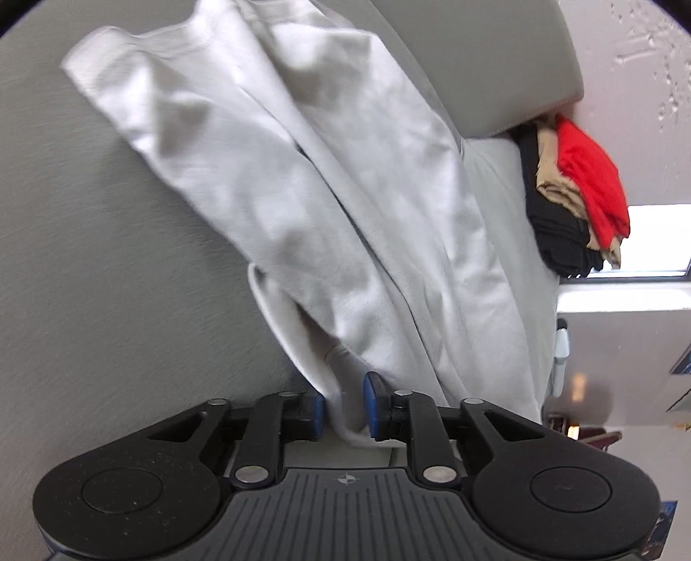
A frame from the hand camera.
Out of pixel (x=117, y=284) and pixel (x=519, y=57), closest to the camera is pixel (x=117, y=284).
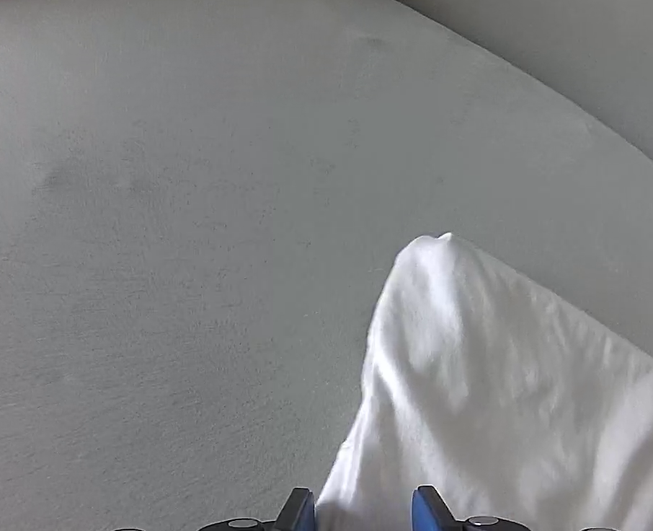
Out of pixel (x=365, y=154) and pixel (x=354, y=277), closest to the camera is pixel (x=354, y=277).
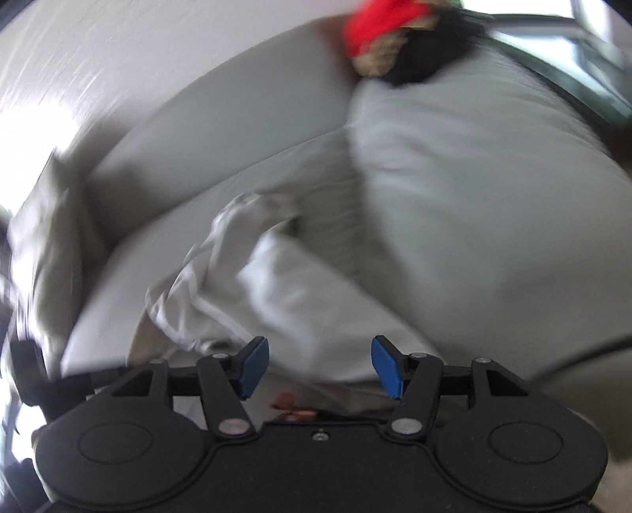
Out of pixel (x=542, y=262) and pixel (x=347, y=36), closest to the camera is pixel (x=542, y=262).
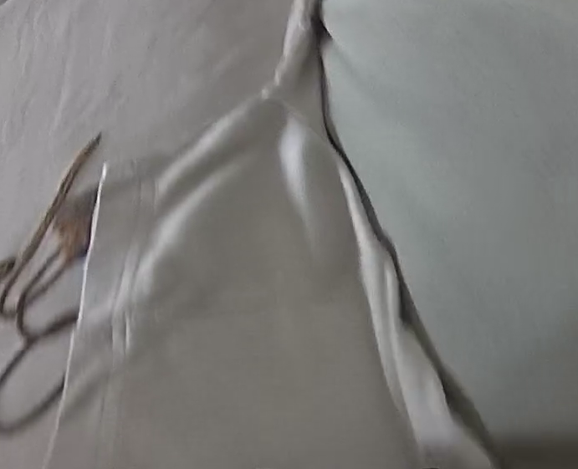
Out of pixel (x=212, y=338) and pixel (x=336, y=87), closest to the camera is pixel (x=212, y=338).
